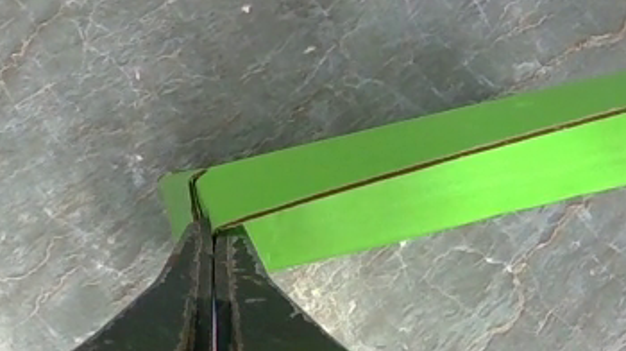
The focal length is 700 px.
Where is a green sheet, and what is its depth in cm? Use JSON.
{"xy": [422, 176], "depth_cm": 15.2}
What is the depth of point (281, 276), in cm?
23.3
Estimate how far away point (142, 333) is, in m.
0.089
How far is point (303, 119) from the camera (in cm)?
24.1
